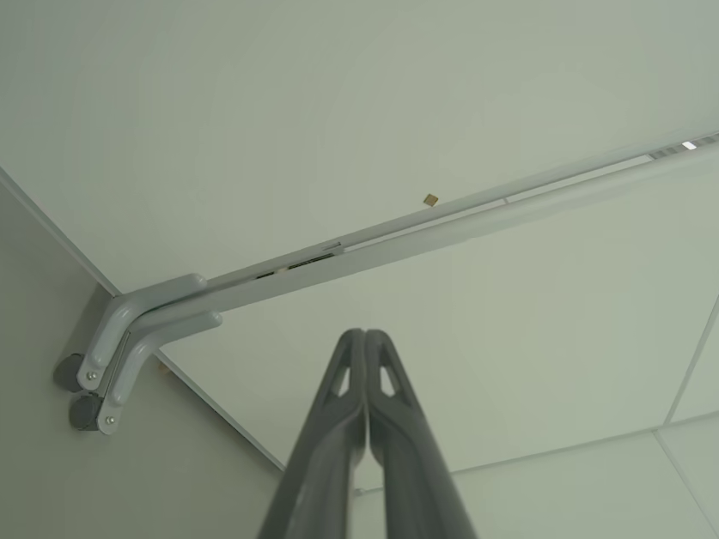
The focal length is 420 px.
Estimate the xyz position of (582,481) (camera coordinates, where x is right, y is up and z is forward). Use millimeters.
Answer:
(552, -523, 1004)

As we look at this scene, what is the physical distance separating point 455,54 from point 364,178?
194 mm

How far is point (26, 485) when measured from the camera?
0.49 metres

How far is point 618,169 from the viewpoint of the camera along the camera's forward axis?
627 millimetres

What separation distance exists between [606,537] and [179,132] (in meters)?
1.17

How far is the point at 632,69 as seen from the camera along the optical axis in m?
0.54

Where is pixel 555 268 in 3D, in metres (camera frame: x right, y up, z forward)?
(0.334, 0.001, 0.719)

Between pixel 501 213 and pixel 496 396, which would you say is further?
pixel 496 396

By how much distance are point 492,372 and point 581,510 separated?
44.3 centimetres

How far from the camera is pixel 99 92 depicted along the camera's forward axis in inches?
20.26

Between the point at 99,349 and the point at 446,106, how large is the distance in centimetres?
61.1

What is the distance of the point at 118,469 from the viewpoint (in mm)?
643

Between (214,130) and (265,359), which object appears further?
(265,359)

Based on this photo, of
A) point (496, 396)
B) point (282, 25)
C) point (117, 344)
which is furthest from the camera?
point (496, 396)

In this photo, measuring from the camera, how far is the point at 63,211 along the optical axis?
59.4 cm

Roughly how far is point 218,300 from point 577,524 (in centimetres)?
94.9

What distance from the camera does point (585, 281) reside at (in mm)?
739

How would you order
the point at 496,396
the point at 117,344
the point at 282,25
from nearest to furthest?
the point at 282,25
the point at 117,344
the point at 496,396

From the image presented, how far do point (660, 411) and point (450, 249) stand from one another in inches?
30.14

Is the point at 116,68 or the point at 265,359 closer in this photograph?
the point at 116,68

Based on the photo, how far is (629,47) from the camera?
20.52 inches

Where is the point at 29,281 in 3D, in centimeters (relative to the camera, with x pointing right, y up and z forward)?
(-46.7, -1.6, 58.5)

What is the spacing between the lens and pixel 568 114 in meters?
0.58
